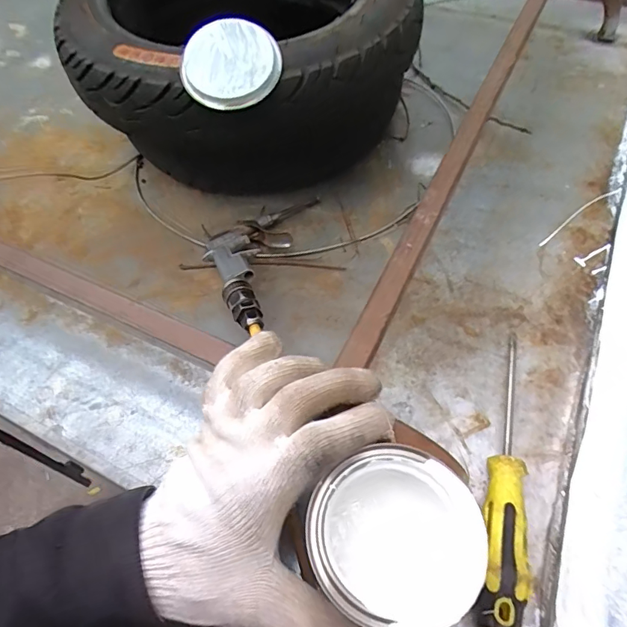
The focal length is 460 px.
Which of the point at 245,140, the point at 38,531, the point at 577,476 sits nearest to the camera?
the point at 38,531

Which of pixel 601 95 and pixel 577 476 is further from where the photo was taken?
pixel 601 95

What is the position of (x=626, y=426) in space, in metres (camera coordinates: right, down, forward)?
(0.228, 0.083, 0.341)

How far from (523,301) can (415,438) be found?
0.692ft

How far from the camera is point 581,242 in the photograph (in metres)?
0.459

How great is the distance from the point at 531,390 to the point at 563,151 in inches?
12.15

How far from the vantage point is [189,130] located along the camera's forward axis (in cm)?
39.6

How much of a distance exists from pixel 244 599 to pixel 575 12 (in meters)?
0.810

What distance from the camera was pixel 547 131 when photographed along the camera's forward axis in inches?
21.90

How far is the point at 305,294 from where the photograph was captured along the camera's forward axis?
443mm

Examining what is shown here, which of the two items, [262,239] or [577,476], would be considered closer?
[577,476]

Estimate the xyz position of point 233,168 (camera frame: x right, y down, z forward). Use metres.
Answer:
(-0.082, -0.147, 0.469)

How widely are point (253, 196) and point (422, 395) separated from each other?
0.284m

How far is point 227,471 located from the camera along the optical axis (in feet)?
0.832

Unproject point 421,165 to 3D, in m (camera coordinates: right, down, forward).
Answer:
(0.121, -0.166, 0.525)

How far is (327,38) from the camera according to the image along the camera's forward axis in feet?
1.273

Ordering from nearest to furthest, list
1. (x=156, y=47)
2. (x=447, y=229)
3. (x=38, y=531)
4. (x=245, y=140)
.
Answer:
(x=38, y=531) < (x=156, y=47) < (x=245, y=140) < (x=447, y=229)

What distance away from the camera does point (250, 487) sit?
24.4 cm

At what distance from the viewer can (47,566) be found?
0.814ft

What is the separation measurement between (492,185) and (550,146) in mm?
99

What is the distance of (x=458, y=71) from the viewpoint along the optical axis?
661 millimetres

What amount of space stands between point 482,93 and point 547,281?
0.195 meters
